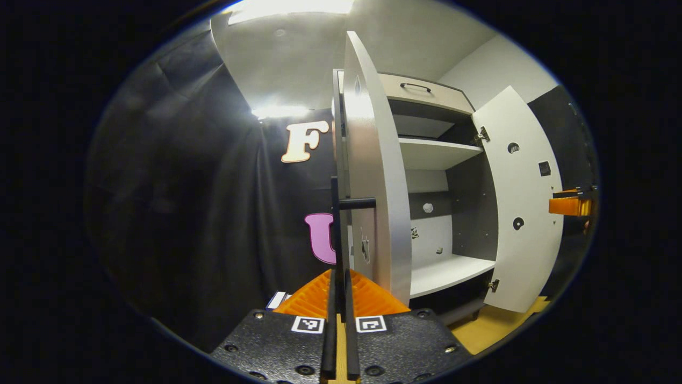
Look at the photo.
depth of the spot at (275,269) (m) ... 0.390
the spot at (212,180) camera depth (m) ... 0.333
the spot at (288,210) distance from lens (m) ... 0.440
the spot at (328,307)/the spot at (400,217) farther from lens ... spot at (400,217)
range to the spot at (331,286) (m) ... 0.096
